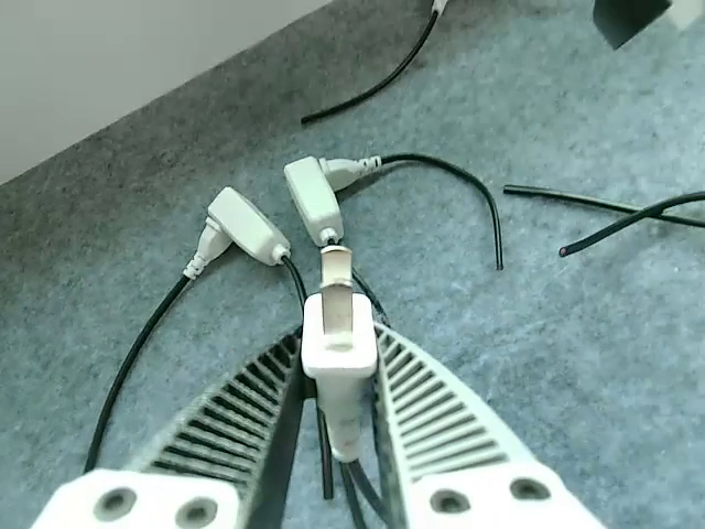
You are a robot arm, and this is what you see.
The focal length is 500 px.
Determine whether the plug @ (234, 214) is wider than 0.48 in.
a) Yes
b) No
a
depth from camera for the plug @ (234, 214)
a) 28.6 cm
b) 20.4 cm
a
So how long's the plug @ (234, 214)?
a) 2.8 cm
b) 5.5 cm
b
